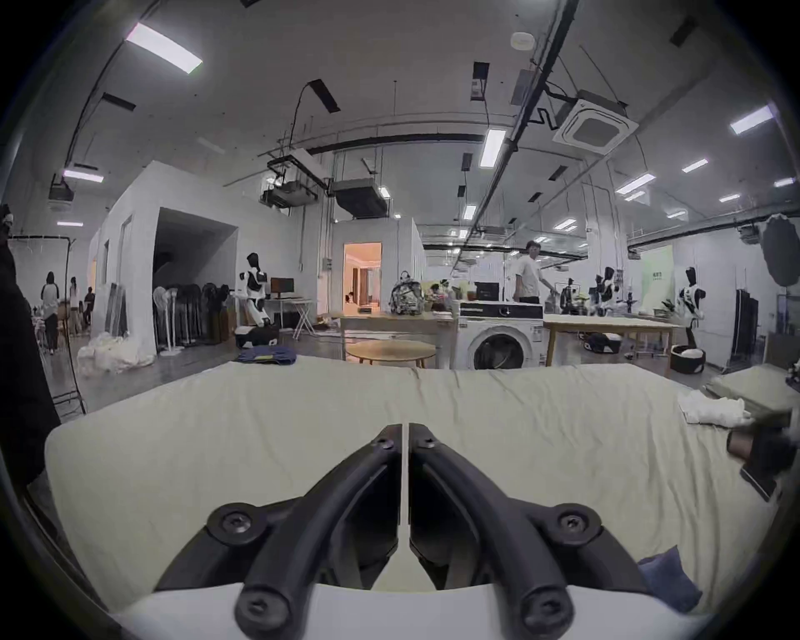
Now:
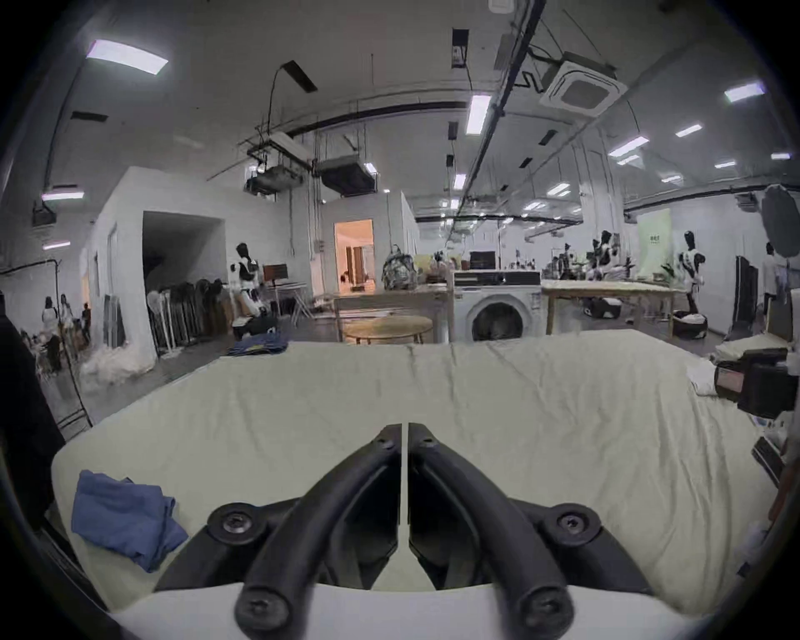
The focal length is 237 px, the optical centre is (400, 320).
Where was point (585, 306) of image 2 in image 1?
[585, 340]
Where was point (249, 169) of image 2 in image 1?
[266, 181]
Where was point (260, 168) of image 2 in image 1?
[278, 181]
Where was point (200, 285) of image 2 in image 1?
[207, 289]
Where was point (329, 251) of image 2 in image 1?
[336, 270]
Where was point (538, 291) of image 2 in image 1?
[540, 324]
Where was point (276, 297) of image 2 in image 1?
[280, 310]
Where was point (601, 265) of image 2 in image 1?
[603, 301]
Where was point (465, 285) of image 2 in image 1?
[470, 315]
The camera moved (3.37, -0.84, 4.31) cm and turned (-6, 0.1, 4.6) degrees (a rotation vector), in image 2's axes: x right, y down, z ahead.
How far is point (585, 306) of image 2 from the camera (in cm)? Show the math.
Match in image 1: (585, 340)
Lens distortion: too large to triangulate
Estimated depth ≈ 355.9 cm
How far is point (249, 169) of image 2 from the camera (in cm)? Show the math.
Match in image 1: (266, 181)
Lens distortion: too large to triangulate
Estimated depth ≈ 448.6 cm
